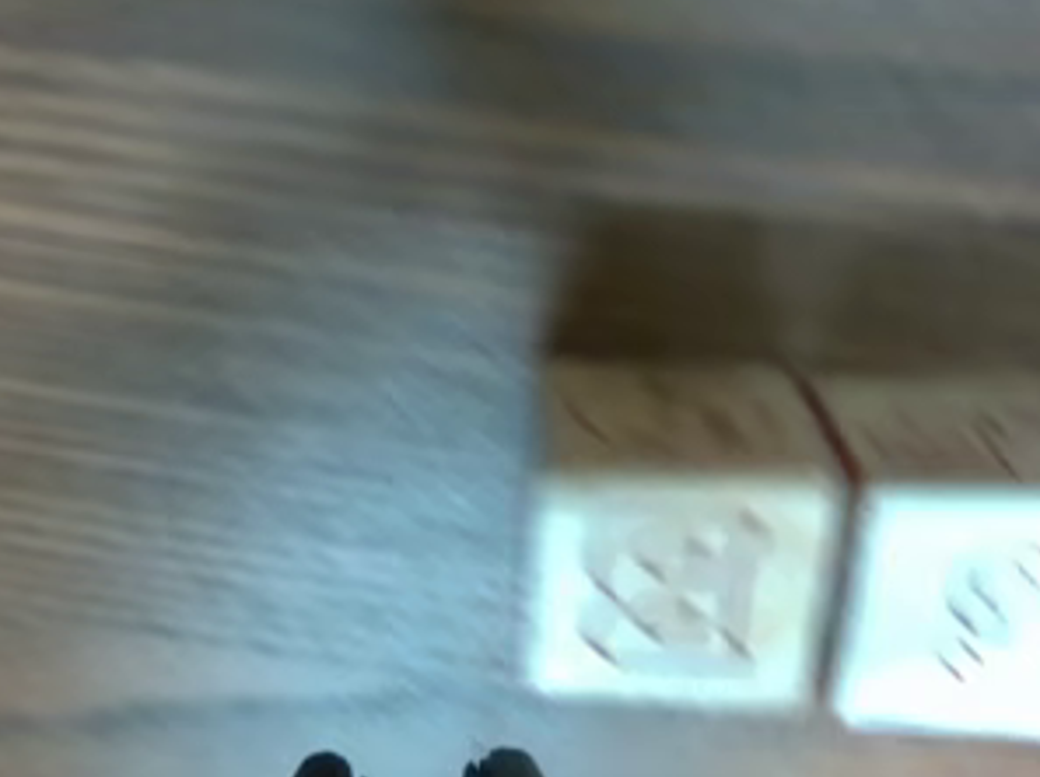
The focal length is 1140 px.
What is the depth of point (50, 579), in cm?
16.3
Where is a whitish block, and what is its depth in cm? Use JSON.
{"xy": [691, 488], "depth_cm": 11.2}
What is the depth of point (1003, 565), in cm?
11.3
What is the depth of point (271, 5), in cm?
12.7
